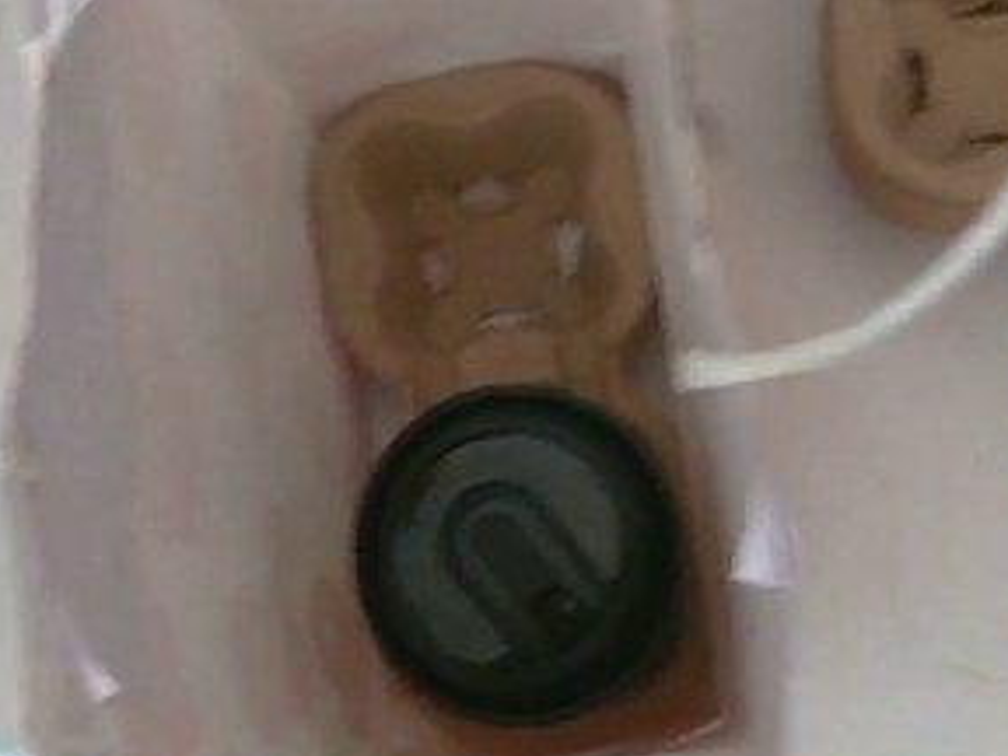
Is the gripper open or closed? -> The gripper can't be seen in this photo, so I can't tell.
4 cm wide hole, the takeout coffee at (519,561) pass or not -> No
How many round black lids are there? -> There is one round black lid.
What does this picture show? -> A cup with a black lid sits in a brown molded carrier inside a pale, translucent bag, with part of another brown carrier at the upper right.
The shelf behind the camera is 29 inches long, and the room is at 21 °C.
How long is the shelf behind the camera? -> 29 inches
